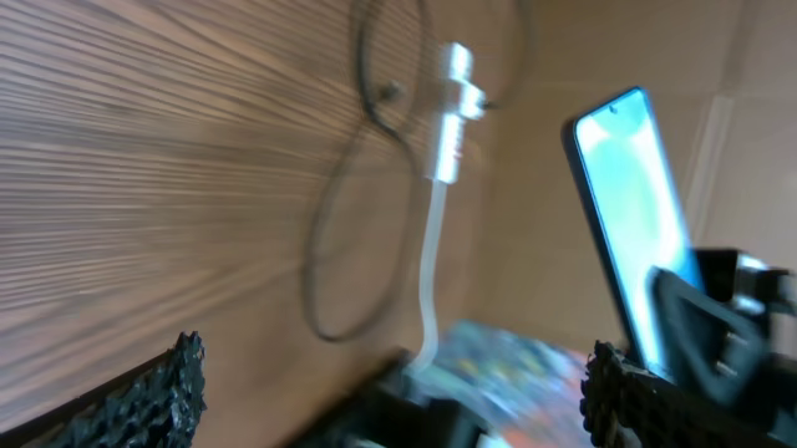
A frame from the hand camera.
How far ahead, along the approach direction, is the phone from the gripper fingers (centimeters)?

13.3 centimetres

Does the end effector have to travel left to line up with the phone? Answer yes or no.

No

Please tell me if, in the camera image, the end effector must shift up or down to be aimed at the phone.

Up

